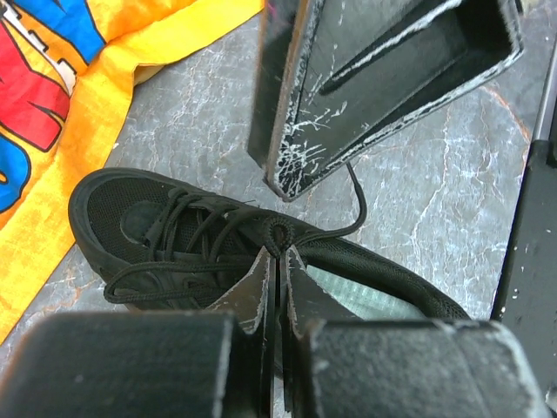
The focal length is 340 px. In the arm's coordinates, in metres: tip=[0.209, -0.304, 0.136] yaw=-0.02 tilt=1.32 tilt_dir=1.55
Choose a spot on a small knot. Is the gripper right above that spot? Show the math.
Small knot: pixel (277, 228)
Spot straight below the gripper: (285, 303)
Gap right in the image ≈ -0.001 m
Gap up in the image ≈ 0.016 m
Image right, in the arm's axes = (cos(yaw), sin(yaw)) = (cos(-0.02), sin(-0.02)) = (1.000, -0.020)
Image up, in the arm's axes = (-sin(yaw), cos(yaw)) = (0.020, 1.000)
Move = gap right × image right + gap up × image up = -0.001 × (1.000, -0.020) + 0.016 × (0.020, 1.000) = (-0.001, 0.016) m
Goal = tip + move = (0.209, -0.304) + (-0.001, 0.016) = (0.208, -0.288) m
Distance to move = √((-0.001)² + 0.016²) = 0.016 m
Lined up (within 0.02 m)? 0.016 < 0.02, so yes
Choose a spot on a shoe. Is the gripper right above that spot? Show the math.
Shoe: pixel (169, 244)
Spot straight below the gripper: (285, 303)
Gap right in the image ≈ -0.064 m
Gap up in the image ≈ 0.019 m
Image right, in the arm's axes = (cos(yaw), sin(yaw)) = (cos(-0.02), sin(-0.02)) = (1.000, -0.020)
Image up, in the arm's axes = (-sin(yaw), cos(yaw)) = (0.020, 1.000)
Move = gap right × image right + gap up × image up = -0.064 × (1.000, -0.020) + 0.019 × (0.020, 1.000) = (-0.064, 0.020) m
Goal = tip + move = (0.209, -0.304) + (-0.064, 0.020) = (0.145, -0.284) m
Distance to move = √((-0.064)² + 0.020²) = 0.067 m
Lined up (within 0.02 m)? 0.067 ≥ 0.02, so no
